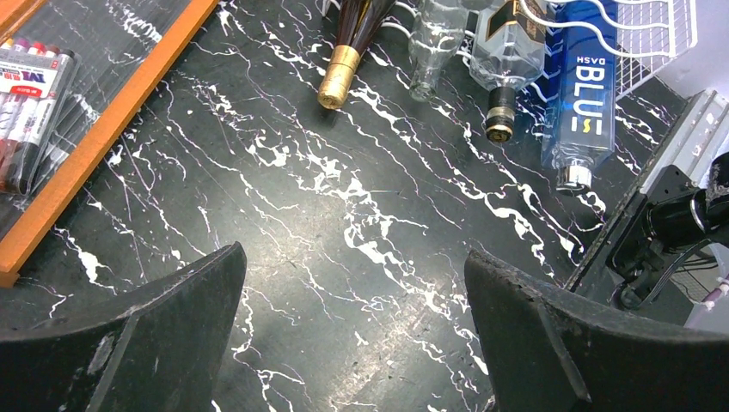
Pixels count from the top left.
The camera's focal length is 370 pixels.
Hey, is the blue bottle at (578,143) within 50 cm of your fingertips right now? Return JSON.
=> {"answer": true}
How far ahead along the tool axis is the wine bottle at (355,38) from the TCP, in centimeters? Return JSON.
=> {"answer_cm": 30.9}
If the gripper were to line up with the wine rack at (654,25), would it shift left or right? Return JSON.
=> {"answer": "right"}
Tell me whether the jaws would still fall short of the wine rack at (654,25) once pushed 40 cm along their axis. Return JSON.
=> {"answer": false}
